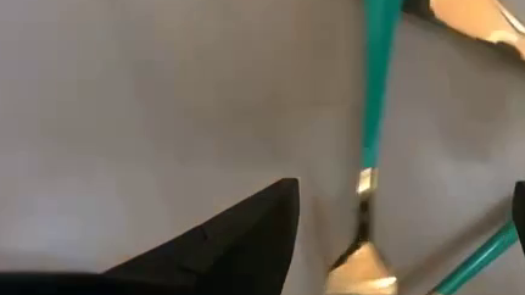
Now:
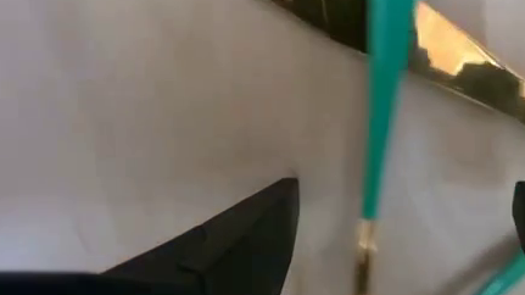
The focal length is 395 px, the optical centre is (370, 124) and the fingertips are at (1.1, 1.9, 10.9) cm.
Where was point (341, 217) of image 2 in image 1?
[344, 163]
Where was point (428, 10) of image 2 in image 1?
out of view
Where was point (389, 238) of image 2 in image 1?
[390, 177]
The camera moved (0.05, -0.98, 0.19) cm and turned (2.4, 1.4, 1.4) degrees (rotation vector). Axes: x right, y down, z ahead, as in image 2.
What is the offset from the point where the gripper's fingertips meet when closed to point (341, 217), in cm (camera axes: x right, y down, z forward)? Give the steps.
In image 1: (344, 163)
Lens distortion: small
Corrected for the turn = (344, 163) rotated by (-2.4, -1.4, -1.4) degrees = (335, 181)
Disparity in y = 181 − 217 = -36 px
Pixels from centre = 181 − 124 = 57 px
Depth = (focal length × move down − pixels from centre × move ahead) / disparity = (395 × (-0.98) − 57 × 0.19) / (-36) = (-387.1 − 10.83) / (-36) = -397.93 / (-36) = 11.1 cm
Right of the camera = (x − centre x) × depth / focal length = (341 − 370) × 11.1 / 395 = -0.8 cm
Down from the camera = (y − centre y) × depth / focal length = (217 − 124) × 11.1 / 395 = 2.6 cm
Offset = (right, down, depth) − fingertips = (-0.8, 2.6, 11.1) − (1.1, 1.9, 10.9) = (-1.9, 0.7, 0.2) cm
Is that point where the fingertips would close? yes
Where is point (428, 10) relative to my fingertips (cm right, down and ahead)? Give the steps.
In image 1: out of view, so can't triangulate
Depth ≈ 9.9 cm
Right of the camera = (x − centre x) × depth / focal length = (428 − 370) × 9.9 / 395 = 1.5 cm
Down from the camera = (y − centre y) × depth / focal length = (10 − 124) × 9.9 / 395 = -2.9 cm
Offset = (right, down, depth) − fingertips = (1.5, -2.9, 9.9) − (1.1, 1.9, 10.9) = (0.4, -4.8, -1.0) cm
Is that point where the fingertips would close? no
